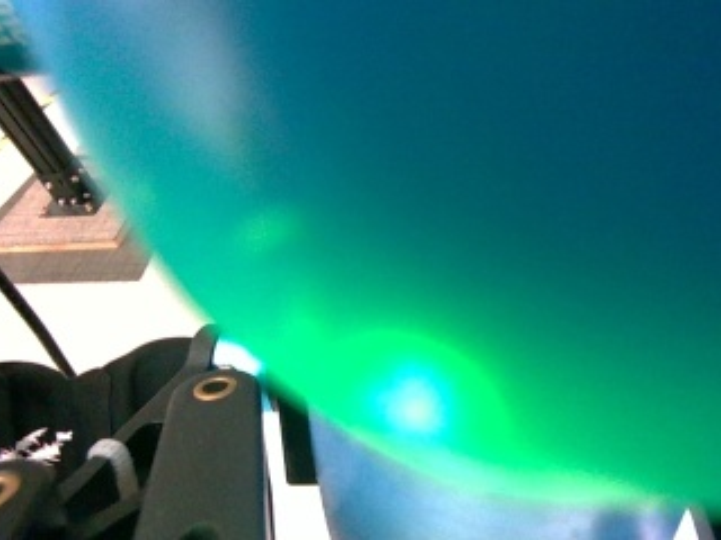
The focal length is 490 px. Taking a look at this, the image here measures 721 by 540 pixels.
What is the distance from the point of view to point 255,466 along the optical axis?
0.066 m

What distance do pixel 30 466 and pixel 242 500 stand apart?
0.029m

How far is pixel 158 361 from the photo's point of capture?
0.375 metres

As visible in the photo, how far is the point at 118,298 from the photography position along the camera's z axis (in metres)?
1.373

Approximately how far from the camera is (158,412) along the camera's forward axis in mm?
85

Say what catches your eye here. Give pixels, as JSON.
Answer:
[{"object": "bottle", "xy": [546, 226]}]

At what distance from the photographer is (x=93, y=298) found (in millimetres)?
1389

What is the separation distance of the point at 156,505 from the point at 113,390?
338 millimetres

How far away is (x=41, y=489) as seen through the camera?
6.4 cm

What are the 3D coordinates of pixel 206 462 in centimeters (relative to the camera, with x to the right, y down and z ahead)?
(-2.0, 2.6, 6.7)

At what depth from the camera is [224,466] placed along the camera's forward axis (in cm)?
6.6

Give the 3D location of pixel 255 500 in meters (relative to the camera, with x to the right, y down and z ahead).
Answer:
(-0.013, 0.028, 0.061)

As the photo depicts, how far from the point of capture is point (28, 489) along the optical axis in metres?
0.064
